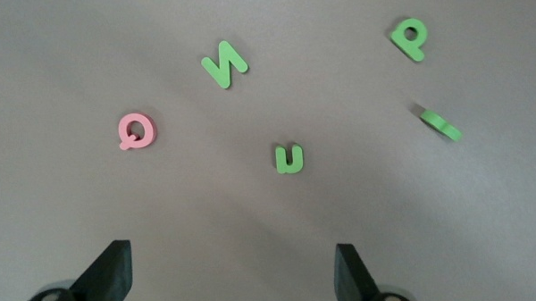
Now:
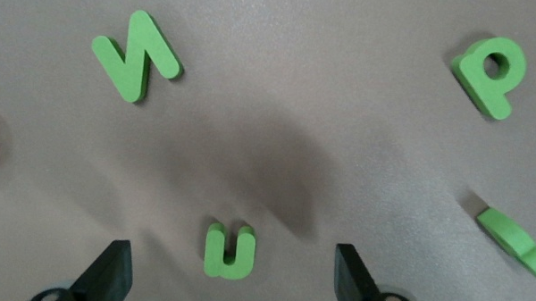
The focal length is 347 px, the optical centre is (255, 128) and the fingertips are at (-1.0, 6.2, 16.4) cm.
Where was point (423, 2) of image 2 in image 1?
[368, 6]
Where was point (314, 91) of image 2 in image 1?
[319, 65]
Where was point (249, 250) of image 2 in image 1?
[299, 155]
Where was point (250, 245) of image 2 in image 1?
[299, 152]
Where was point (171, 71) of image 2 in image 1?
[243, 68]
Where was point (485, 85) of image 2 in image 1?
[407, 44]
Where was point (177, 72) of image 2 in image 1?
[246, 69]
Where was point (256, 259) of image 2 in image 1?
[304, 159]
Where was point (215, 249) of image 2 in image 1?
[281, 158]
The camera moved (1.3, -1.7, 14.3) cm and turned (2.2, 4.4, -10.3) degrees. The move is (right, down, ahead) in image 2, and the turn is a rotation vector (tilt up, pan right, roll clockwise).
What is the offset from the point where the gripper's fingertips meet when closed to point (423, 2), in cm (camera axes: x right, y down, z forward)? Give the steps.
In image 1: (368, 6)
Lens distortion: small
With the camera's turn undone = (368, 6) rotated by (-2.2, -4.4, 10.3) degrees = (356, 42)
Shift in x = 356 - 423 = -67 px
Pixels from centre = 356 - 255 = 101 px
Depth = (focal length * move right - pixels from centre * move ahead) / shift = (347 * 1.3 - 101 * 14.3) / (-67) = (451.1 - 1444.3) / (-67) = -993.2 / (-67) = 14.8 cm
Right of the camera = (x - centre x) * depth / focal length = (423 - 255) * 14.8 / 347 = 7.2 cm
Down from the camera = (y - centre y) * depth / focal length = (2 - 128) * 14.8 / 347 = -5.4 cm
Offset = (right, down, depth) - fingertips = (7.2, -5.4, 14.8) - (-1.0, 6.2, 16.4) = (8.2, -11.6, -1.6) cm
Would the fingertips close on that exact spot? no
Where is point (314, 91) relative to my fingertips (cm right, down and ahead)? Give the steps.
In image 1: (319, 65)
Lens distortion: small, but there's too little parallax to triangulate reliably
Estimated depth ~ 15.6 cm
Right of the camera = (x - centre x) * depth / focal length = (314 - 255) * 15.6 / 347 = 2.7 cm
Down from the camera = (y - centre y) * depth / focal length = (91 - 128) * 15.6 / 347 = -1.7 cm
Offset = (right, down, depth) - fingertips = (2.7, -1.7, 15.6) - (-1.0, 6.2, 16.4) = (3.7, -7.9, -0.8) cm
Would the fingertips close on that exact spot? no
